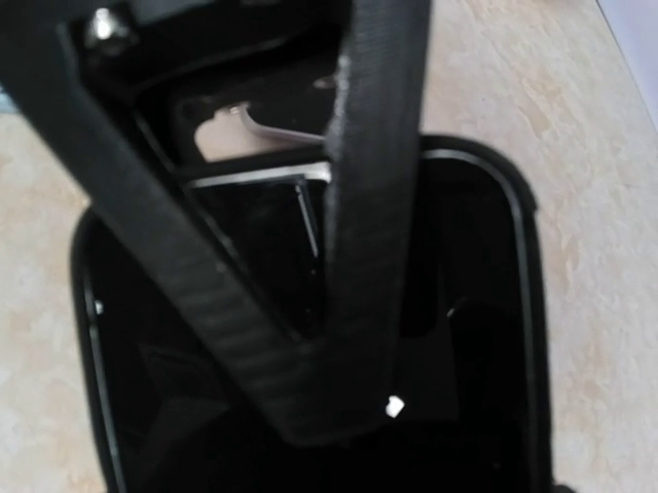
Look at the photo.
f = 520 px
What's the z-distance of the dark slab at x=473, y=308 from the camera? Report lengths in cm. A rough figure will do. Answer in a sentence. It's 7 centimetres away.
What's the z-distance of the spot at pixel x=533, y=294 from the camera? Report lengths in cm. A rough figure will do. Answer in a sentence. It's 7 centimetres away.
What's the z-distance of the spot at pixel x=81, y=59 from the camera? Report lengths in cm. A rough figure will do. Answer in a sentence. It's 6 centimetres away.
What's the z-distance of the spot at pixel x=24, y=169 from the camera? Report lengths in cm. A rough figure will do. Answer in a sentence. It's 22 centimetres away.
